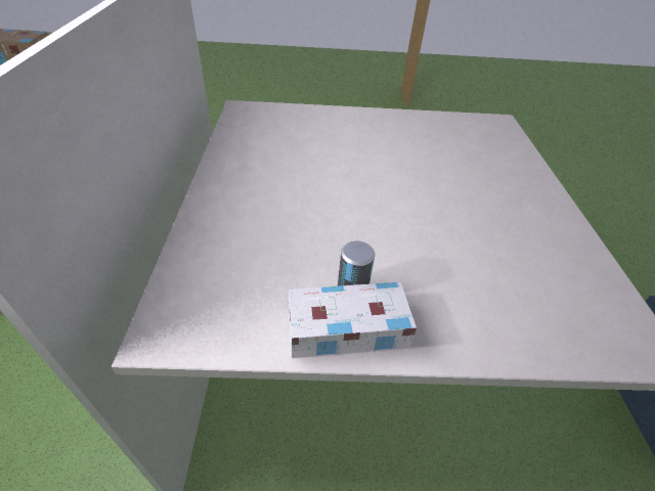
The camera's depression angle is 44 degrees.
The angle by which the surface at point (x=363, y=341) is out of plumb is 0 degrees.
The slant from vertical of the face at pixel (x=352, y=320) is 90 degrees.
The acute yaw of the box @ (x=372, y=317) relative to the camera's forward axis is 80 degrees.
